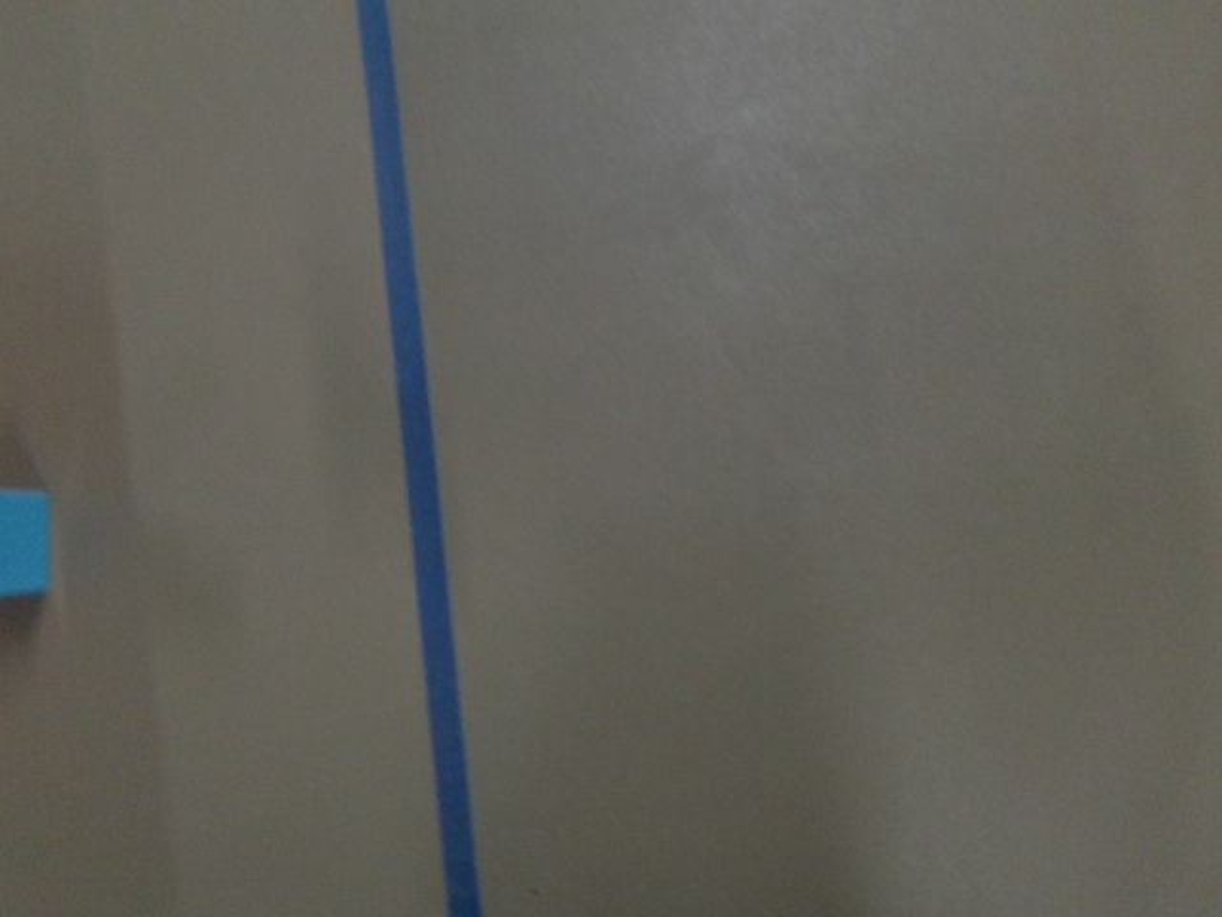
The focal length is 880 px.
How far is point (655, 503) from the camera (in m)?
0.25
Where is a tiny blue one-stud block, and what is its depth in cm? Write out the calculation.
Pixel: (23, 507)
Endpoints: (24, 490), (24, 595)
Size in pixels = 595 - 490 = 105 px
Real size: about 3.2 cm
Distance = focal length * real size / size in pixels = 880 * 3.2 / 105 = 26.8 cm
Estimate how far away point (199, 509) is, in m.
0.27
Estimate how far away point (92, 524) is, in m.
0.27
